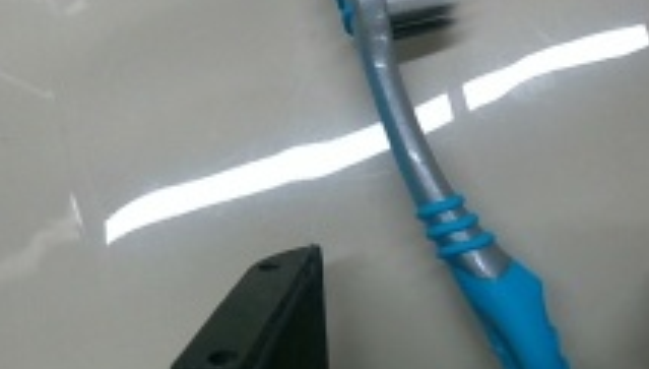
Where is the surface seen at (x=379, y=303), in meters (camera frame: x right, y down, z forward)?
(0.009, 0.020, 0.111)

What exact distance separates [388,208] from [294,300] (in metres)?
0.04

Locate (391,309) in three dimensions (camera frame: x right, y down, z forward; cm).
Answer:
(1.1, 2.1, 11.1)

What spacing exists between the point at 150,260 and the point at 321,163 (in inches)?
1.34

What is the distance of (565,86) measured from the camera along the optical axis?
0.360 ft

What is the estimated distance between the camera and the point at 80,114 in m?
0.13

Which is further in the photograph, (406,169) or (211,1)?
(211,1)

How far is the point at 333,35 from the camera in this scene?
0.12m

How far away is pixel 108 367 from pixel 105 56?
0.180 feet

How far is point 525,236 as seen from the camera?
107 millimetres

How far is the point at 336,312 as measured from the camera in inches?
4.43

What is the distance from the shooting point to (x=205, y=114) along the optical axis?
123 mm

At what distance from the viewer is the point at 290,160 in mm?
118

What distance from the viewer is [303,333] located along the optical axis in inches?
3.18

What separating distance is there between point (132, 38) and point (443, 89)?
56 millimetres

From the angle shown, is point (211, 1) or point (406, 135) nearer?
point (406, 135)

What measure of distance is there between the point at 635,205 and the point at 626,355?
25 mm

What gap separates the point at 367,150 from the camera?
0.12m

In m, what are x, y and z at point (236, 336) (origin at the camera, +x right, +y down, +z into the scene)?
(-0.009, 0.016, 0.070)

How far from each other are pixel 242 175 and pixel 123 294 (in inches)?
1.15

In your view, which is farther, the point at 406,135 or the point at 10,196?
the point at 10,196
